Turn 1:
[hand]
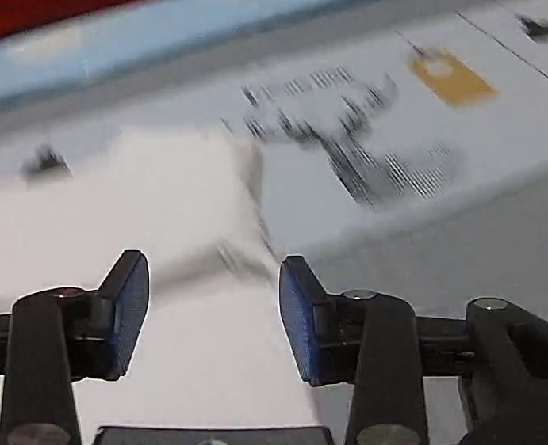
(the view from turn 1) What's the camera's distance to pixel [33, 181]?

Around 58 centimetres

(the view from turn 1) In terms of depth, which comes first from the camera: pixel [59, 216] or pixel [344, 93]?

Pixel [59, 216]

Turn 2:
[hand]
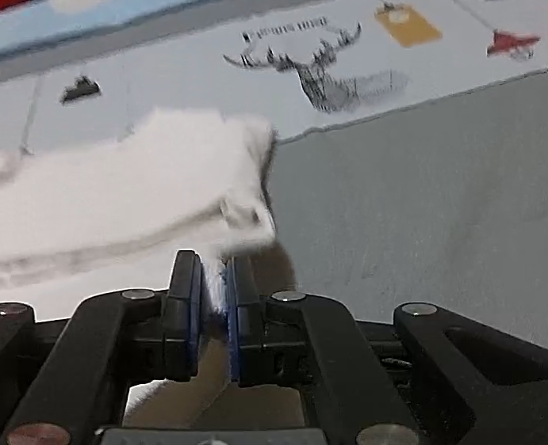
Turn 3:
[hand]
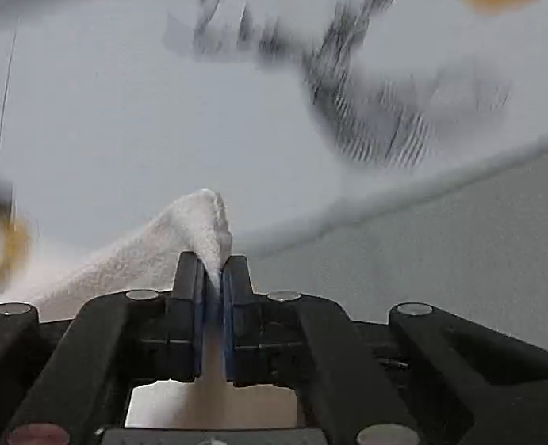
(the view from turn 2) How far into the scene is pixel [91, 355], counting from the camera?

Around 8 centimetres

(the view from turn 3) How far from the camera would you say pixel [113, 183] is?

Around 33 centimetres

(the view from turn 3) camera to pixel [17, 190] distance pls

Around 33 centimetres

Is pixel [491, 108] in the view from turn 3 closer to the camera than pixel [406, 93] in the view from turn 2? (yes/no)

Yes

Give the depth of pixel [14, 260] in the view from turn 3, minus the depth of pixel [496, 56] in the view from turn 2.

-35 centimetres

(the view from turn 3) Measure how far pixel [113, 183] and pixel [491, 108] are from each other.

Around 22 centimetres

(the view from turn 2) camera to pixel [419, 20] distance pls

Around 74 centimetres

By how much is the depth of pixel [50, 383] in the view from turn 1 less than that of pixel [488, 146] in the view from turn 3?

23 centimetres

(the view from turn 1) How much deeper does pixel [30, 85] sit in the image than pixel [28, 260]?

Around 25 centimetres

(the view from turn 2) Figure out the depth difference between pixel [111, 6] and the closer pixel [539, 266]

Around 49 centimetres

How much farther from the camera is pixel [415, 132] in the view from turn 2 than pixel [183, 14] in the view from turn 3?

16 centimetres

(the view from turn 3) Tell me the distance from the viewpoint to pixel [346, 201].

Around 30 centimetres

